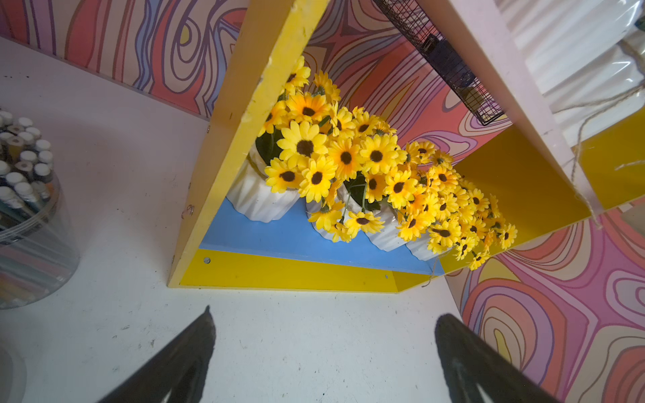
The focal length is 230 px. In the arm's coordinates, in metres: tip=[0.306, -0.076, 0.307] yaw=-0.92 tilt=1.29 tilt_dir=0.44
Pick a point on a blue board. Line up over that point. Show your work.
Blue board: at (287, 238)
Where the gripper would land: (177, 388)
Gap right in the picture ~ 0.050 m
Gap up in the picture ~ 0.139 m
Picture right, in the arm's axes = (cos(yaw), sin(yaw)) = (cos(-0.92), sin(-0.92)) = (0.606, -0.796)
Picture up, in the arm's axes = (-sin(yaw), cos(yaw)) = (0.796, 0.606)
Move = gap right * picture right + gap up * picture up = 0.050 * (0.606, -0.796) + 0.139 * (0.796, 0.606) = (0.141, 0.044) m
New position = tip + move = (0.306, -0.076) + (0.141, 0.044) = (0.447, -0.032) m
Length of the move = sqrt(0.141**2 + 0.044**2) = 0.148 m
Lined up already (within 0.02 m)? 0.148 >= 0.02, so no
